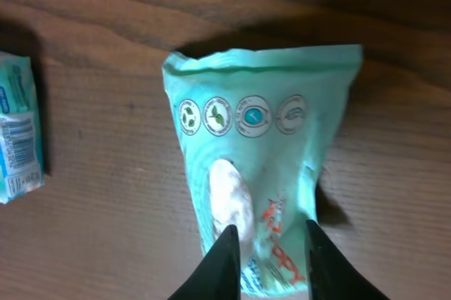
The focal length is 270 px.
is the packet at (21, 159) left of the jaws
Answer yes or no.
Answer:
Yes
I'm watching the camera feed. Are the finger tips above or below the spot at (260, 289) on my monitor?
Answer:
The finger tips appear above the spot at (260, 289) in the image.
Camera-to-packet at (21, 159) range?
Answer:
That's 14.0 cm.
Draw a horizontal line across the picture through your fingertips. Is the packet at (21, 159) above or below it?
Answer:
In the picture, the packet at (21, 159) is above the fingertips.
